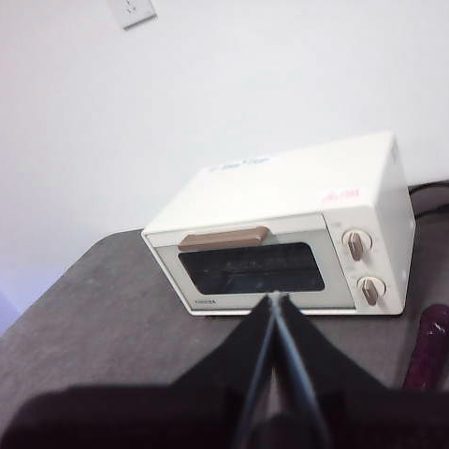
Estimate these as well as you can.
To avoid crossing, the arm entering from the image's left edge should take which object, the oven at (281, 244) or the eggplant at (431, 351)? Answer: the oven
Which would be the incorrect pick if the instruction was 'take the one on the left in this view', the oven at (281, 244) or the eggplant at (431, 351)? Answer: the eggplant
